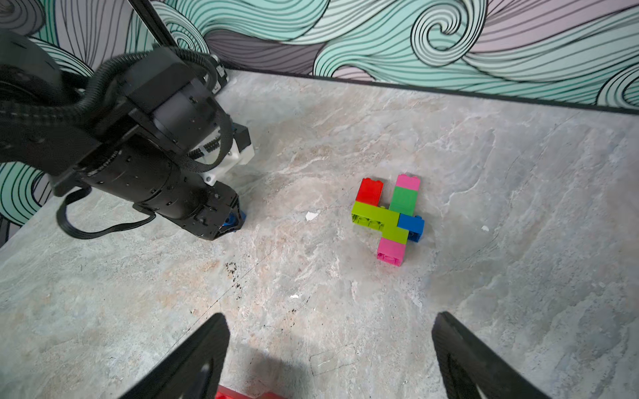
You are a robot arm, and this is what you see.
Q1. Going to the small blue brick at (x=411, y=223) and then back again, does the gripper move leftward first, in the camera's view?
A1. no

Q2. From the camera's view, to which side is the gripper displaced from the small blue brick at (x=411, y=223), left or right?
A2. left

